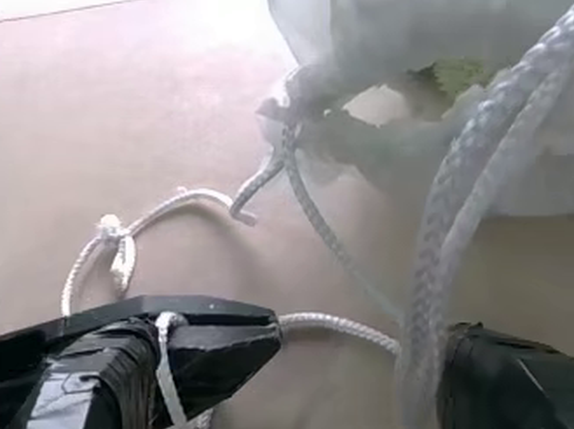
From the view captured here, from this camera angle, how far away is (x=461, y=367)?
0.290ft

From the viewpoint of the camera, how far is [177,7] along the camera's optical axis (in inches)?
12.59

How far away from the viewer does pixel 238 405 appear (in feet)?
0.495

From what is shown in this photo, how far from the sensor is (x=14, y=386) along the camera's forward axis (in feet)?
0.426

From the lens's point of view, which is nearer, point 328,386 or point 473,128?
point 473,128

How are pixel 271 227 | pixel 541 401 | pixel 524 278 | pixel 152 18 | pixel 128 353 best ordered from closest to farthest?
pixel 541 401 < pixel 128 353 < pixel 524 278 < pixel 271 227 < pixel 152 18

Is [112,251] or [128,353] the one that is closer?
[128,353]

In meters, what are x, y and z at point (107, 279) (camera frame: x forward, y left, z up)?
(0.209, 0.056, -0.020)

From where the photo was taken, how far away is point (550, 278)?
0.132 meters

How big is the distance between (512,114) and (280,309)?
88mm

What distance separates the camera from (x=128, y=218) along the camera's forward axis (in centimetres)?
22.6

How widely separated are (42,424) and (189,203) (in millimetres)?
151

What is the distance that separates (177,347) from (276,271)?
0.147 feet

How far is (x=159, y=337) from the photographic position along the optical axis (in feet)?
0.439

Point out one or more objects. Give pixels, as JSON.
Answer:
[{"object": "pale green towel", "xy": [444, 81]}]

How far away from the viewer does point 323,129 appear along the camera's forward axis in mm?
147

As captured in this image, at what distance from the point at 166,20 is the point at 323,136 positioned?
0.197 m

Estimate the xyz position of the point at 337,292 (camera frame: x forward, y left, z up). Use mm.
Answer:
(159, -11, -18)
